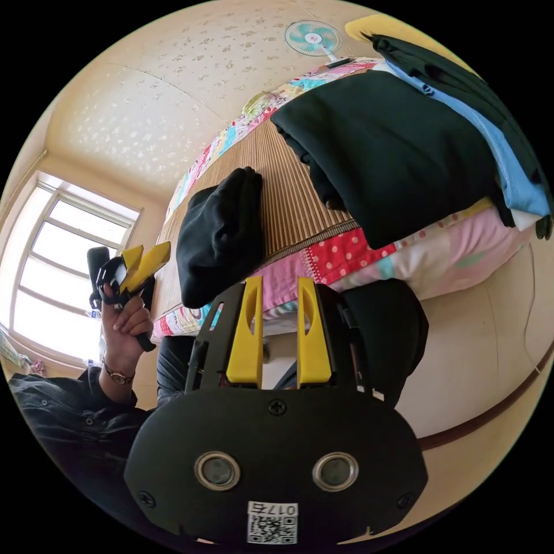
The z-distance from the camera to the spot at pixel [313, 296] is 0.10 m.
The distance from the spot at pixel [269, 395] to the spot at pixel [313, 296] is 0.06 m.
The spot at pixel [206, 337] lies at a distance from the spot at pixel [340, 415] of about 0.07 m.
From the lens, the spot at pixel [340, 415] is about 0.04 m away.
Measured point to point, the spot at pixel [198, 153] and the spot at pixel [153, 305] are 1.44 m apart.
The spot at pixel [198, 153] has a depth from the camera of 1.16 m.
